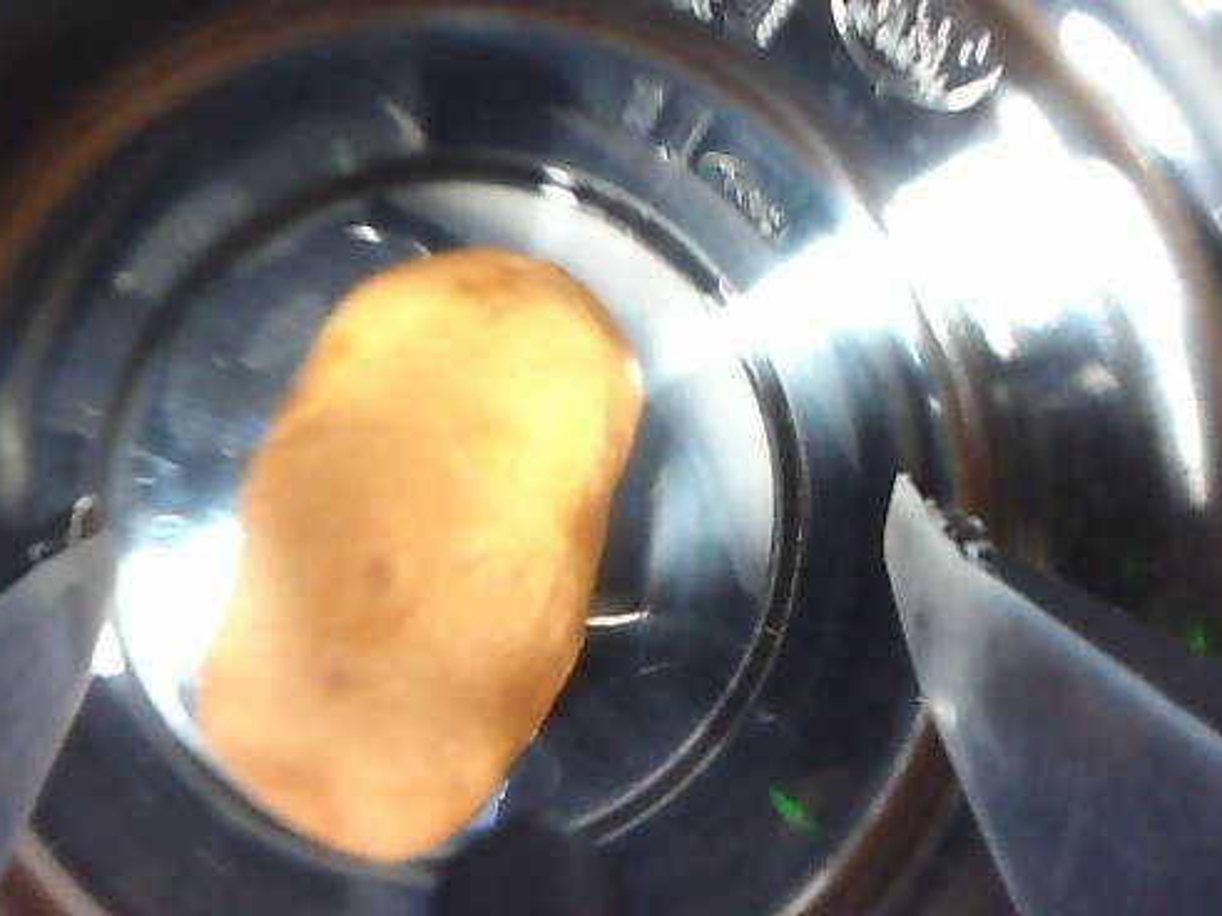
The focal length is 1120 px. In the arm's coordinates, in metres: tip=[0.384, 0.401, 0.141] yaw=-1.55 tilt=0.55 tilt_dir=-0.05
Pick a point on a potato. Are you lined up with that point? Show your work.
Potato: at (426, 543)
Going straight down, the gripper lands at: (499, 530)
Gap right in the image: about -0.010 m
Gap up in the image: about -0.002 m
Image right, in the arm's axes = (cos(yaw), sin(yaw)) = (cos(-1.55), sin(-1.55)) = (0.021, -1.000)
Image up, in the arm's axes = (-sin(yaw), cos(yaw)) = (1.000, 0.021)
Move = gap right * image right + gap up * image up = -0.010 * (0.021, -1.000) + (-0.002) * (1.000, 0.021) = (-0.002, 0.010) m
Target = tip + move = (0.384, 0.401) + (-0.002, 0.010) = (0.382, 0.411) m
Length of the move = sqrt((-0.002)^2 + 0.010^2) = 0.010 m
Lined up (within 0.02 m)? 0.010 < 0.02, so yes
